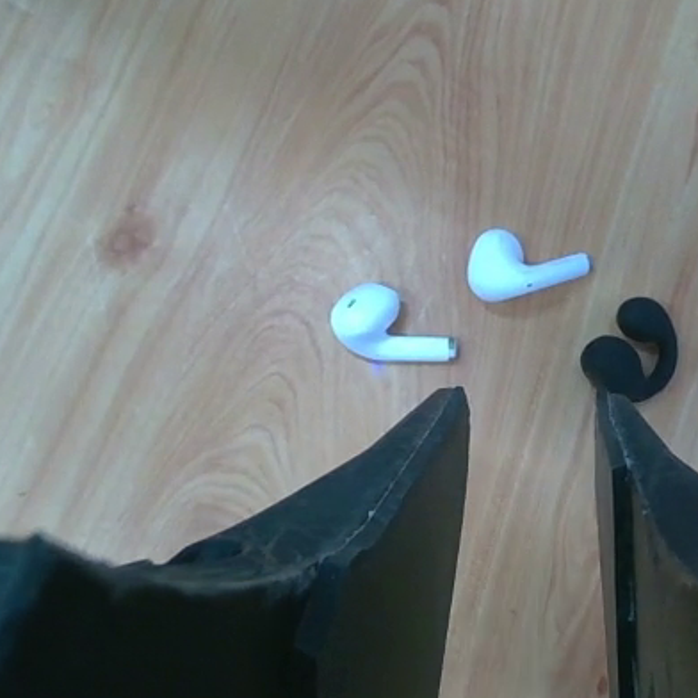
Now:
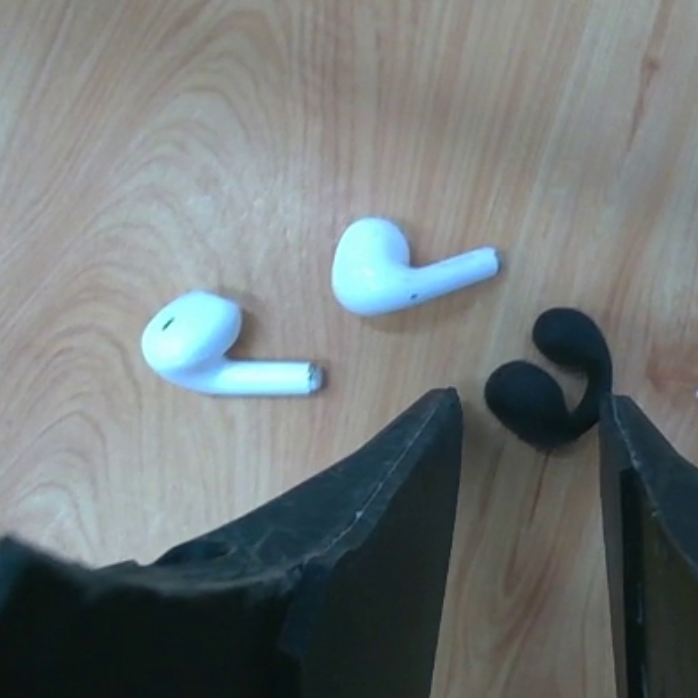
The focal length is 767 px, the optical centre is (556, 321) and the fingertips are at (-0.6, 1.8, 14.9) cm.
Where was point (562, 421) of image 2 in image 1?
[641, 384]
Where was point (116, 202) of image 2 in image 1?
[308, 219]
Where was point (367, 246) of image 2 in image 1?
[494, 249]
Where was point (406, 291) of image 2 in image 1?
[523, 281]
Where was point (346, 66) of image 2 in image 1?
[474, 121]
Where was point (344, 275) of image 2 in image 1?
[476, 270]
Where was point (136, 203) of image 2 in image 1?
[322, 221]
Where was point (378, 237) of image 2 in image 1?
[502, 243]
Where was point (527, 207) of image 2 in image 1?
[611, 223]
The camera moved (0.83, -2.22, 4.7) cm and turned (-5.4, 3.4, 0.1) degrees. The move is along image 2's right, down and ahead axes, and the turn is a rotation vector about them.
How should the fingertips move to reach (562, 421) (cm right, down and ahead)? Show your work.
Same point in image 1: (641, 384)
Lens distortion: small
Corrected for the turn = (641, 384) rotated by (5.4, -3.4, -0.1) degrees = (595, 311)
Shift in y = 311 - 421 = -110 px
Pixels from centre = 311 - 321 = -10 px
Depth = (focal length × move down - pixels from centre × move ahead) / shift = (767 × (-2.22) - (-10) × 4.7) / (-110) = (-1702.74 - (-47)) / (-110) = -1655.74 / (-110) = 15.1 cm
Right of the camera = (x - centre x) × depth / focal length = (562 - 556) × 15.1 / 767 = 0.1 cm
Down from the camera = (y - centre y) × depth / focal length = (421 - 321) × 15.1 / 767 = 2.0 cm
Offset = (right, down, depth) - fingertips = (0.1, 2.0, 15.1) - (-0.6, 1.8, 14.9) = (0.7, 0.2, 0.2) cm
Between the fingers? yes
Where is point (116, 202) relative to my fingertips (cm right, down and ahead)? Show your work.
Same point in image 1: (308, 219)
Lens distortion: small
Corrected for the turn = (308, 219) rotated by (5.4, -3.4, -0.1) degrees = (252, 142)
Shift in x = 252 - 116 = 136 px
Pixels from centre = 252 - 556 = -304 px
Depth = (focal length × move right - pixels from centre × move ahead) / shift = (767 × 0.83 - (-304) × 4.7) / 136 = (636.61 - (-1428.8)) / 136 = 2065.41 / 136 = 15.2 cm
Right of the camera = (x - centre x) × depth / focal length = (116 - 556) × 15.2 / 767 = -8.7 cm
Down from the camera = (y - centre y) × depth / focal length = (202 - 321) × 15.2 / 767 = -2.4 cm
Offset = (right, down, depth) - fingertips = (-8.7, -2.4, 15.2) - (-0.6, 1.8, 14.9) = (-8.1, -4.2, 0.3) cm
Between the fingers? no
